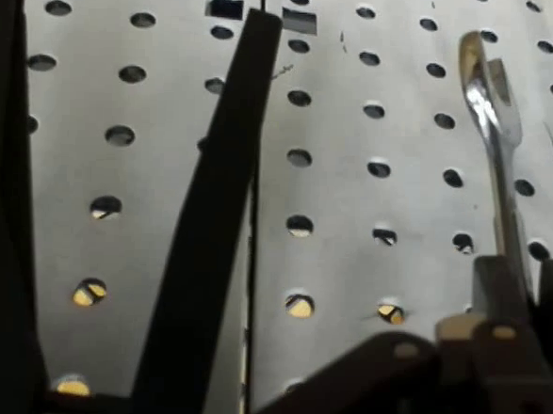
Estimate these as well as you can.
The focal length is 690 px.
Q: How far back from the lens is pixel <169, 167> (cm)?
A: about 20.3 cm
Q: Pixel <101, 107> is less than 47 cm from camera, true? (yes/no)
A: yes
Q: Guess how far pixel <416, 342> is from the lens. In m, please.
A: about 0.117 m
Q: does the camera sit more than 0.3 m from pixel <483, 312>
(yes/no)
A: no
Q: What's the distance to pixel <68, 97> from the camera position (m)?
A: about 0.213 m
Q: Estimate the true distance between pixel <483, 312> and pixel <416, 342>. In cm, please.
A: about 3.2 cm
